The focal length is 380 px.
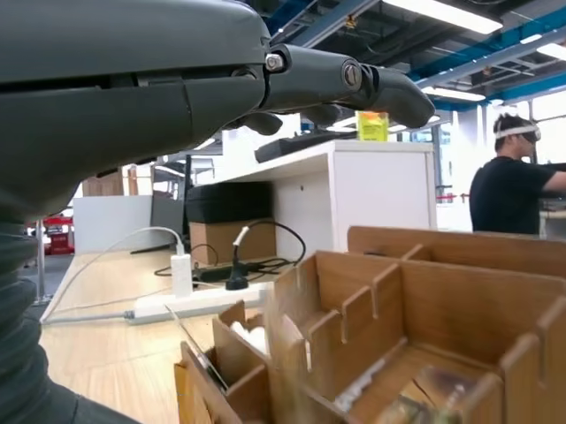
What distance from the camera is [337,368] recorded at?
0.209m

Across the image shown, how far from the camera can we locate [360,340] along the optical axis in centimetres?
21.6

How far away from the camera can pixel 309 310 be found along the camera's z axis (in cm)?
30.8

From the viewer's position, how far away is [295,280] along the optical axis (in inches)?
12.00

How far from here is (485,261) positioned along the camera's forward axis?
0.670 ft

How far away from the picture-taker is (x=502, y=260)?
19.4 cm

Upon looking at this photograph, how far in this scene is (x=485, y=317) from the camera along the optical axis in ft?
0.621

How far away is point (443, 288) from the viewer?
206mm

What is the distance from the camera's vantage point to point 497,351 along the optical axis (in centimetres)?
18.7
